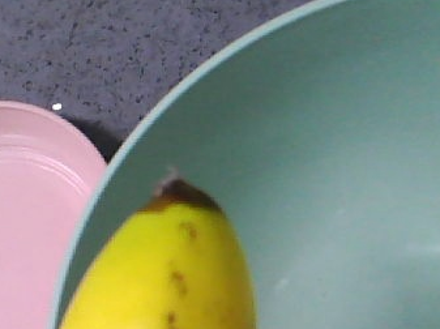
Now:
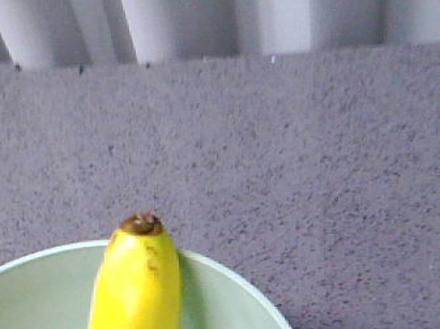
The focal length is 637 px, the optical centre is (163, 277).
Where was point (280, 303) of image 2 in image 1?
out of view
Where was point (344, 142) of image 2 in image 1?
out of view
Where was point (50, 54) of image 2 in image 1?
out of view
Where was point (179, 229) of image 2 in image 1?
out of view
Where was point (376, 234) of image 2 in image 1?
out of view
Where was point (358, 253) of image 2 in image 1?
out of view
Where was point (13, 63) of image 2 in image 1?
out of view
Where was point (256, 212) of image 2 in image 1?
out of view
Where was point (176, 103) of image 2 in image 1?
out of view
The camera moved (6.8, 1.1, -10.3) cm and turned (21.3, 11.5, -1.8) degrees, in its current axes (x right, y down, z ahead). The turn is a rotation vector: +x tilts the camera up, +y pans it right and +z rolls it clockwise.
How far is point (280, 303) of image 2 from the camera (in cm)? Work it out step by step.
Same point in image 1: out of view, so can't triangulate
Depth by eye ≈ 37.8 cm
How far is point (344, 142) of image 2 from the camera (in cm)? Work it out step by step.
Same point in image 1: out of view, so can't triangulate
Depth by eye ≈ 45.4 cm
